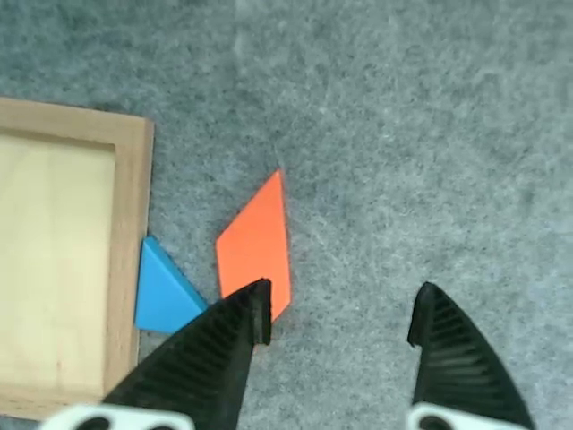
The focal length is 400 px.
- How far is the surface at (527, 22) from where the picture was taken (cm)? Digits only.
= 14.0
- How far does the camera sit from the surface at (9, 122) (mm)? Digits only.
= 140
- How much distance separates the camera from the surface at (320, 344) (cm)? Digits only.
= 16.1
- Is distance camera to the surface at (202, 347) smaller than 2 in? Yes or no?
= no
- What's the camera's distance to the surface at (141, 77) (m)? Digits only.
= 0.144
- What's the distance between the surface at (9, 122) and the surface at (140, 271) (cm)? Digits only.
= 6.8
